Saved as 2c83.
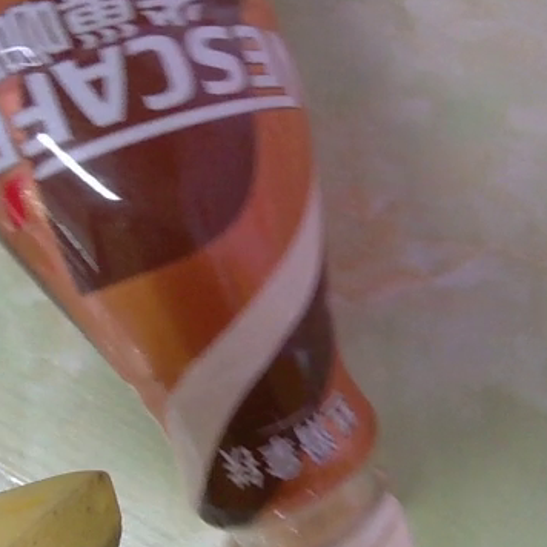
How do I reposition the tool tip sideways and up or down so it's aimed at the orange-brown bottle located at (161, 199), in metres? Needs 0.029 m to the left and 0.046 m up to point at the orange-brown bottle located at (161, 199).
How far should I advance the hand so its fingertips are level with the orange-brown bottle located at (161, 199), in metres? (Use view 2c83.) Looks like 0.006 m.
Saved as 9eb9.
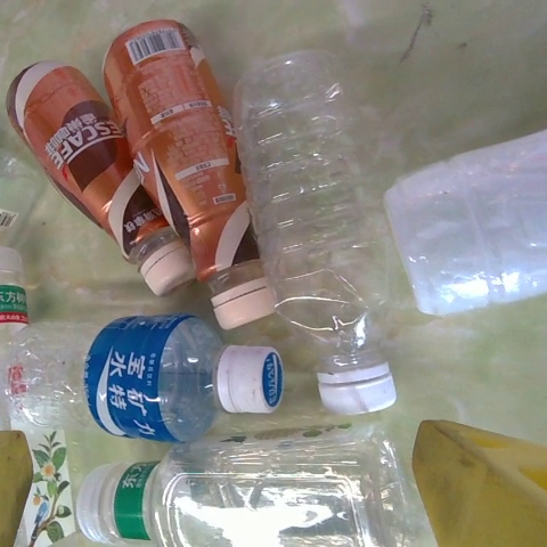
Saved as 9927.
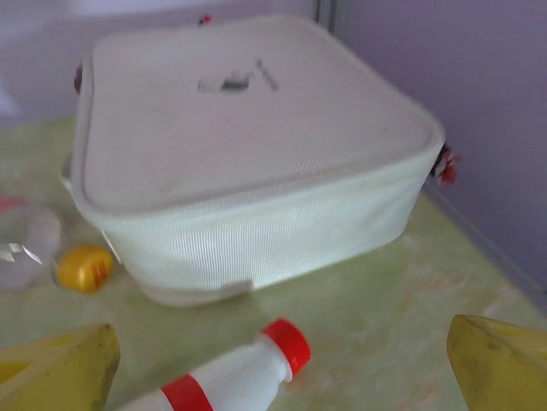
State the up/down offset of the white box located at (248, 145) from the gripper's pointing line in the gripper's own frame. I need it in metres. Around 0.022 m up, I think.
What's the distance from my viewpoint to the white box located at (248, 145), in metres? About 0.196 m from the camera.
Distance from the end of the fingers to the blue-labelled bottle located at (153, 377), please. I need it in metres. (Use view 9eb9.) Approximately 0.110 m.
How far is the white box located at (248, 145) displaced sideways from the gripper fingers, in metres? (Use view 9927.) It comes to 0.018 m to the left.
